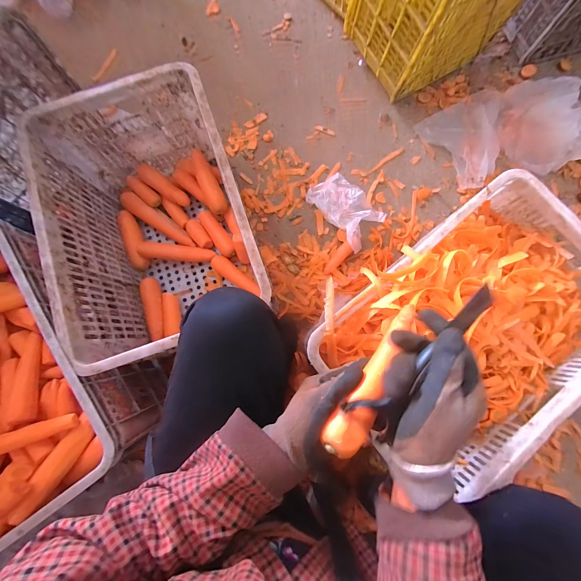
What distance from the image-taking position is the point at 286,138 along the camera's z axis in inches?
31.35

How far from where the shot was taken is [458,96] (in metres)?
0.808

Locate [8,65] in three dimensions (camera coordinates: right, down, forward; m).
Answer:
(-0.532, -0.425, 0.512)

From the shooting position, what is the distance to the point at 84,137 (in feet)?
1.912

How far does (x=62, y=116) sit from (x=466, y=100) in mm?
1024

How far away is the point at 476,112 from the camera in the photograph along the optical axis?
787 millimetres

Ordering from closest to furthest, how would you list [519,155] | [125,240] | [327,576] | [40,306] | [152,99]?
[327,576]
[40,306]
[152,99]
[125,240]
[519,155]

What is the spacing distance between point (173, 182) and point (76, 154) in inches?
7.83

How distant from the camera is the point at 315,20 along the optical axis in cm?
86.0

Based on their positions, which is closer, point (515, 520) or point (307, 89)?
point (515, 520)

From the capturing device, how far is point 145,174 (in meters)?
0.696

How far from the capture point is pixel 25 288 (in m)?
0.445

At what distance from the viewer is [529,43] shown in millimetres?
791

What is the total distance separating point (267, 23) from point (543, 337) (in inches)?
44.82

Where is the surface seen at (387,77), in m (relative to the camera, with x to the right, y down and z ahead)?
(0.277, -0.610, 0.777)

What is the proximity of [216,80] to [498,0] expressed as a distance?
73.1 cm

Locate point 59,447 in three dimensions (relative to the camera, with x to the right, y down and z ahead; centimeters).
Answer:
(-38.6, 26.2, 45.3)

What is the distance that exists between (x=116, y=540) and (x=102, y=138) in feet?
2.358

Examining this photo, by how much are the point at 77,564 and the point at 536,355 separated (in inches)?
26.83

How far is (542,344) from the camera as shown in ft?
1.637

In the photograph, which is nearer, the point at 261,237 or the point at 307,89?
the point at 261,237

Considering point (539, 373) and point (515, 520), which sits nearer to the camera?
point (515, 520)

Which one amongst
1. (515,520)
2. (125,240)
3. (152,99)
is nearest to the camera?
(515,520)
